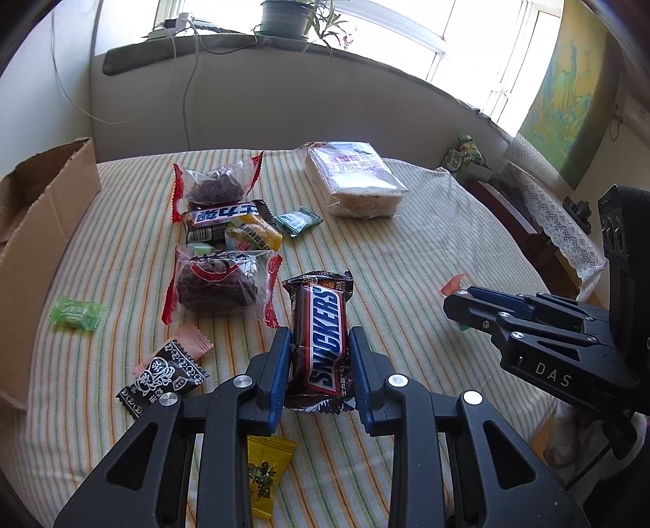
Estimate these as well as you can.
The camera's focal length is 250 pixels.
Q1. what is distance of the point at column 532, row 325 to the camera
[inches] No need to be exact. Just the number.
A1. 4

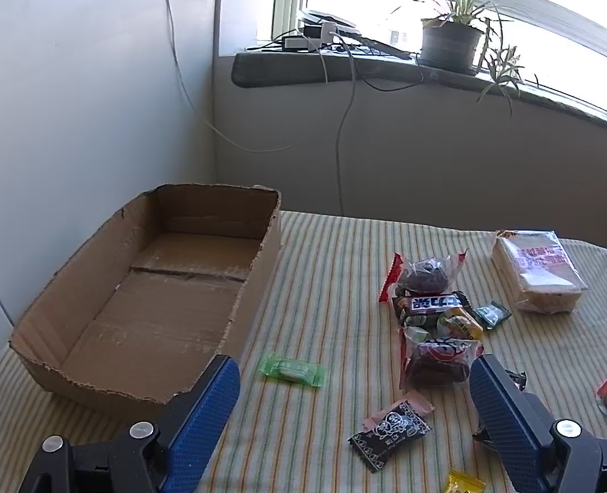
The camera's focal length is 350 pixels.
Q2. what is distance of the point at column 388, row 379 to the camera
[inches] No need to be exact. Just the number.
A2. 10

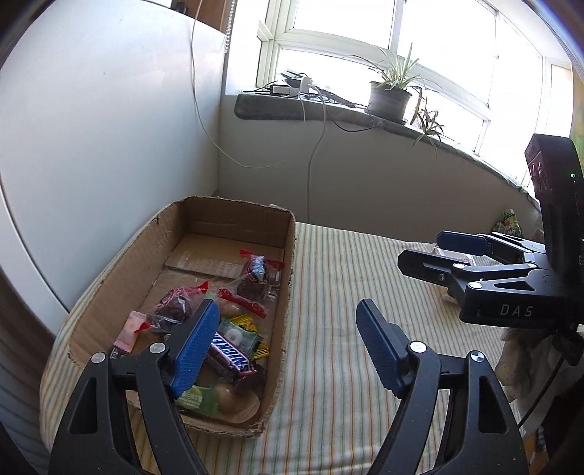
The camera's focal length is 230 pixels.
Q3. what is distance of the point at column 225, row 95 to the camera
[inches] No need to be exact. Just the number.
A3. 22

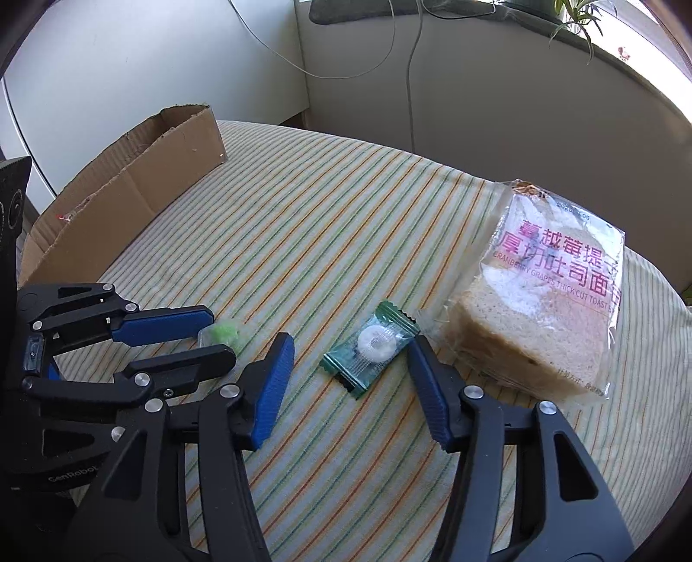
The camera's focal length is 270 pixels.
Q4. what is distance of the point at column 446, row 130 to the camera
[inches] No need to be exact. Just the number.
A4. 18

